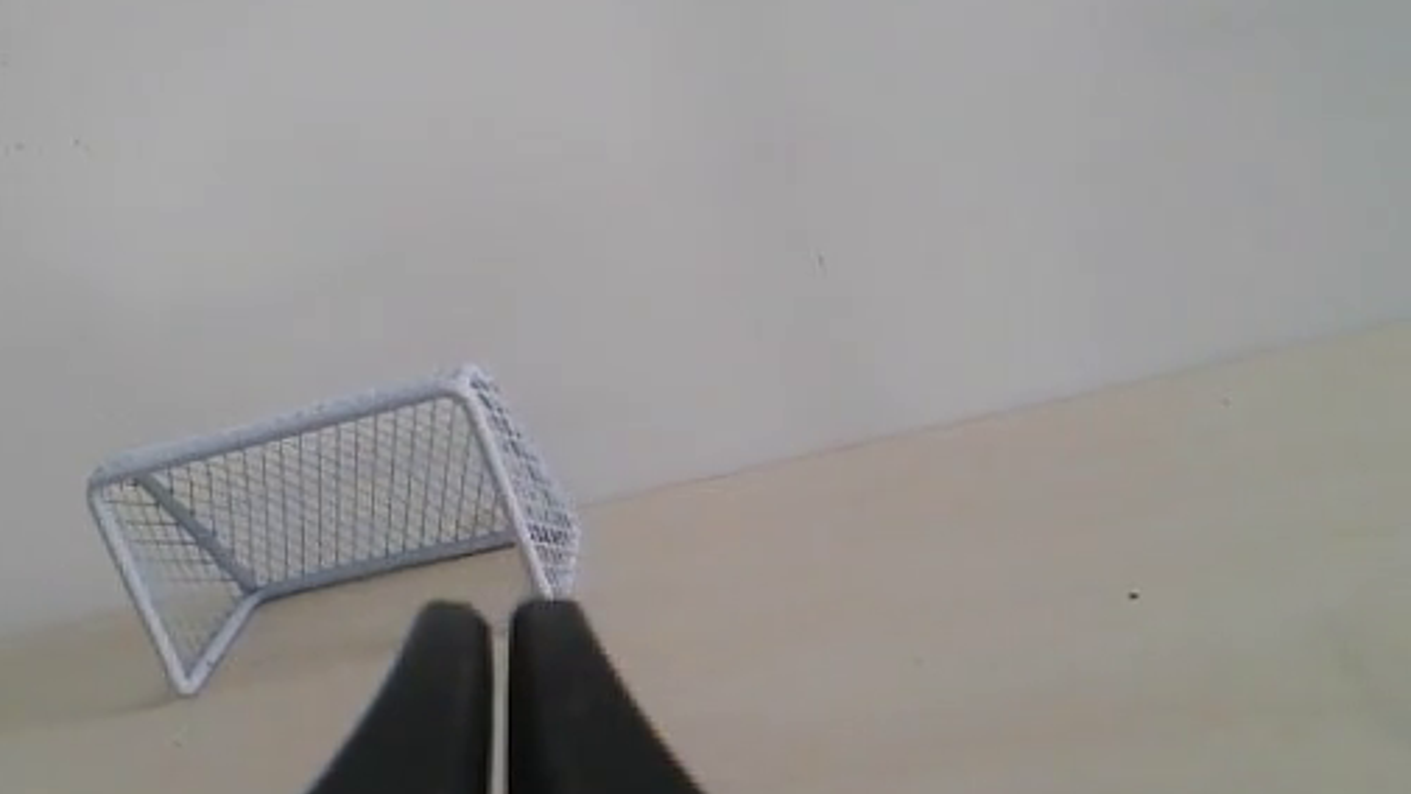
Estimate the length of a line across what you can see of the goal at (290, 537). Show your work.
True span ≈ 21.3 cm
Endpoints: (123, 581), (545, 472)
Apparent span = √((545 - 123)² + (581 - 472)²) = 436 px
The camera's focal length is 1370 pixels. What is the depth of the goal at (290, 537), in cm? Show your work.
Depth = focal length × true span / apparent span = 1370 × 21.3 / 436 = 66.9 cm
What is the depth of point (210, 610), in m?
0.744
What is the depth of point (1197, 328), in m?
0.648
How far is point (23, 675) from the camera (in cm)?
79.6
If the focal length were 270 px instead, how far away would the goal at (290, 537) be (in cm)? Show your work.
Depth = focal length × true span / apparent span = 270 × 21.3 / 436 = 13.2 cm
